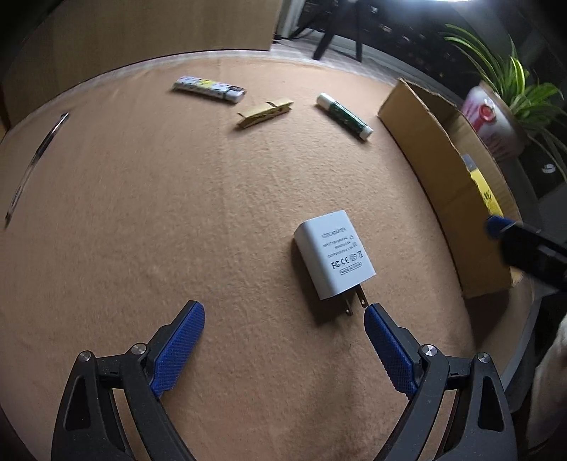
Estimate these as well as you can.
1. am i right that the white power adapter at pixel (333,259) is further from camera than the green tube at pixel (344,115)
no
